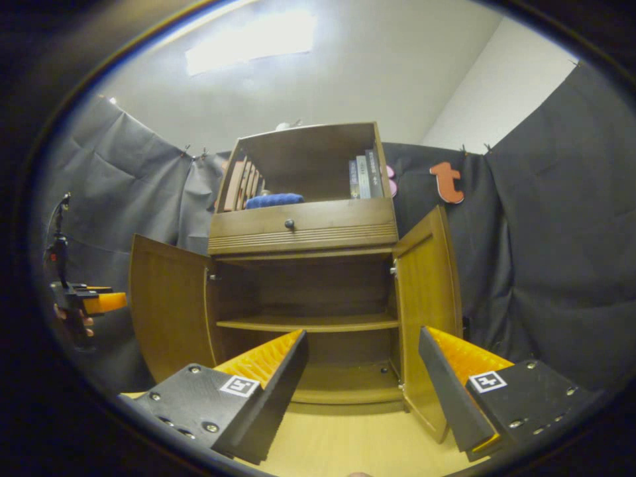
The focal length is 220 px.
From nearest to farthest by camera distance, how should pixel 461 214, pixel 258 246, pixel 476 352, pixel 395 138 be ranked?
pixel 476 352 < pixel 258 246 < pixel 461 214 < pixel 395 138

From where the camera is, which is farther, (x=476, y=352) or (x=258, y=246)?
(x=258, y=246)

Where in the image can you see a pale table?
[346, 444]

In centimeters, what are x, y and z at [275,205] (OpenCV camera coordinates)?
(-12.7, -11.1, 61.4)

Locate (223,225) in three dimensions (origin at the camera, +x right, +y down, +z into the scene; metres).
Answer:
(-0.279, -0.043, 0.579)

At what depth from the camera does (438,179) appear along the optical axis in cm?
97.8

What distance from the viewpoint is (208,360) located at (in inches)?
16.54

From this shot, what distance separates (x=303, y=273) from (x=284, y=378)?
785 millimetres

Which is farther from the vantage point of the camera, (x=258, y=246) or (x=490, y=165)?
(x=490, y=165)

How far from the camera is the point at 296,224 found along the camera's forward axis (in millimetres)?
558

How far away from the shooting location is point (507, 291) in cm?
73.7

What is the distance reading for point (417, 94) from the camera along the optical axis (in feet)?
5.209

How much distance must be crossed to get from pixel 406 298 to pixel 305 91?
2.153m

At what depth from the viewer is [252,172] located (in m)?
0.932

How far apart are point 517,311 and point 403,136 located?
8.131 feet

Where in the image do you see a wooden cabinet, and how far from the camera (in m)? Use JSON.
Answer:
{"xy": [303, 226], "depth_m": 0.554}

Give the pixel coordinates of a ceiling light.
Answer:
(250, 43)

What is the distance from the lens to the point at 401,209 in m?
0.960

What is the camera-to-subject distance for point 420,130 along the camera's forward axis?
6.909 ft

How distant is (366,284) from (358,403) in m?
0.533
